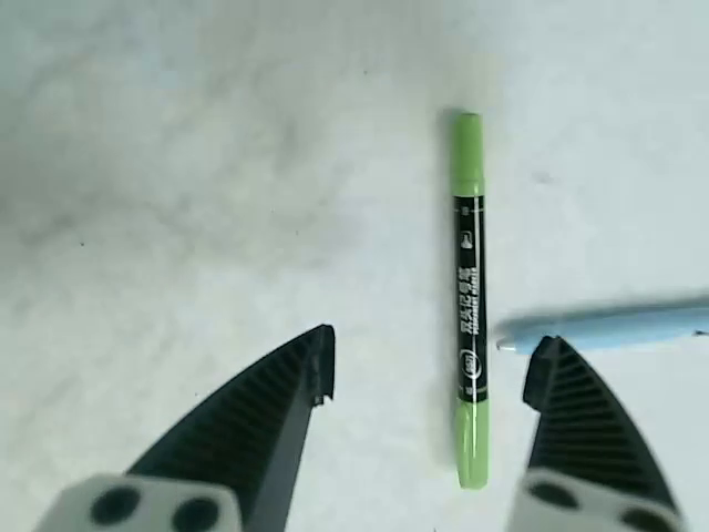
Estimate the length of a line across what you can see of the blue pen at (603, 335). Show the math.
Real size ≈ 1.3 cm
Edge pixels: (601, 315), (605, 347)
Size in the image = √((605 - 601)² + (347 - 315)²) = 32 px
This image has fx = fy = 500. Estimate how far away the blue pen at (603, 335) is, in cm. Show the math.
Distance from the camera = focal length × real size / size in the image = 500 × 1.3 / 32 = 20.3 cm
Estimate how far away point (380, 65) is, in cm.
15.9
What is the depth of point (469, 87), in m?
0.17
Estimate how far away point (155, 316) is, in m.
0.17
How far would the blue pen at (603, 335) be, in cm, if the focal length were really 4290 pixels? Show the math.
Distance from the camera = focal length × real size / size in the image = 4290 × 1.3 / 32 = 174.3 cm
